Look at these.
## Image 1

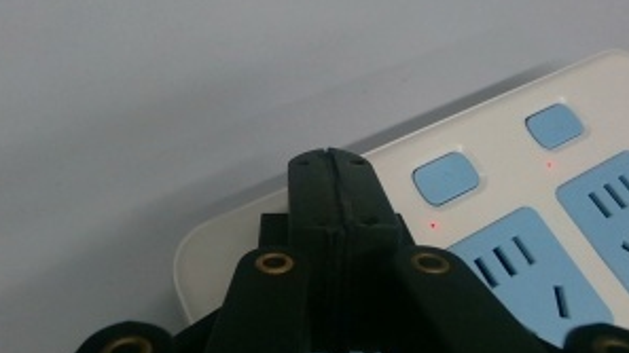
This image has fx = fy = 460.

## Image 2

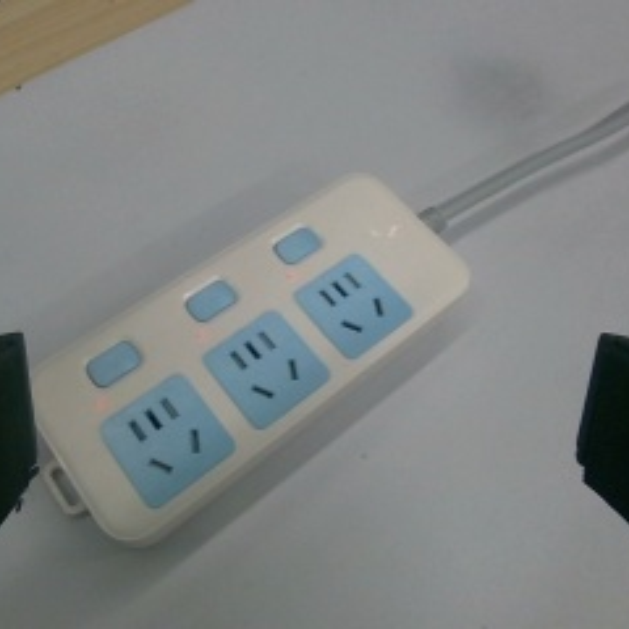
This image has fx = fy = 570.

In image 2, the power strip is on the left.
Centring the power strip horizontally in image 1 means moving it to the left.
